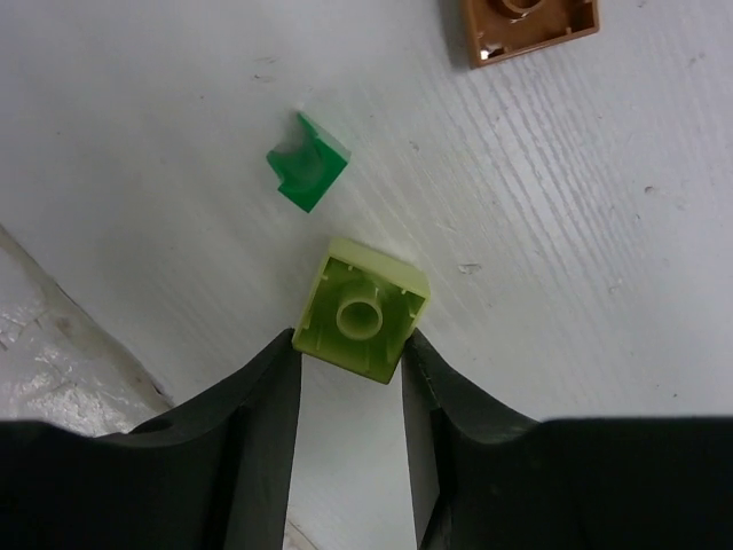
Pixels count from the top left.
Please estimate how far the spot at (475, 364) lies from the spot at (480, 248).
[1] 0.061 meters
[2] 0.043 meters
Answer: 2
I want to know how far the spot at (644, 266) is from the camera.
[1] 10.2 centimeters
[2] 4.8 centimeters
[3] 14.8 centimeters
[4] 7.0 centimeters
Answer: 3
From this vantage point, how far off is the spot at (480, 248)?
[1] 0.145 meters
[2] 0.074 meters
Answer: 1
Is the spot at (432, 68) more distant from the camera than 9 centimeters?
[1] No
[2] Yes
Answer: 2
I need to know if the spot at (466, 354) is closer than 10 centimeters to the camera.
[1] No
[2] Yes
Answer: 1
